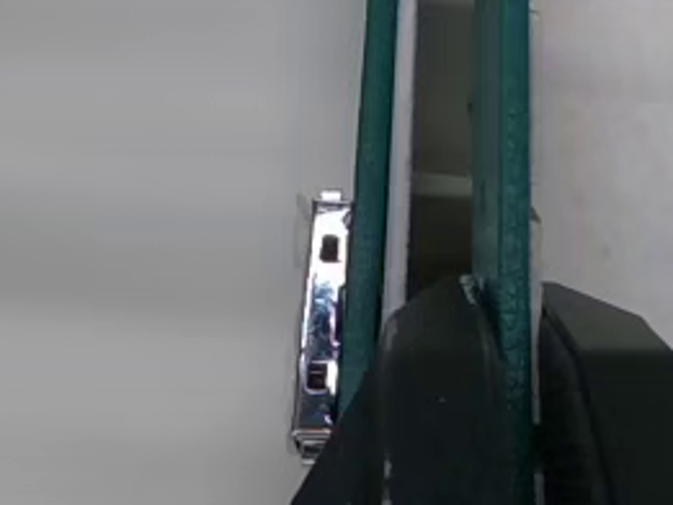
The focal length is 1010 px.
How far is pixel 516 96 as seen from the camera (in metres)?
0.098

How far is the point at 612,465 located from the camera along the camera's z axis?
6.7 cm

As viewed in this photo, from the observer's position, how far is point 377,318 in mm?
118

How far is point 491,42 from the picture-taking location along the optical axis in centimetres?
10.4

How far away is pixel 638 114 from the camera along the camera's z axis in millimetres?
118

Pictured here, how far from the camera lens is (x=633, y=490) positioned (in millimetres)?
65

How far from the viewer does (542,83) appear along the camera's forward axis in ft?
0.394

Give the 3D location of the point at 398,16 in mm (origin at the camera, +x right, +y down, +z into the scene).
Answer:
(8, -30, 126)

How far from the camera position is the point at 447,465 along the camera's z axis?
67mm

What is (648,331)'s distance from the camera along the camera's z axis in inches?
3.20
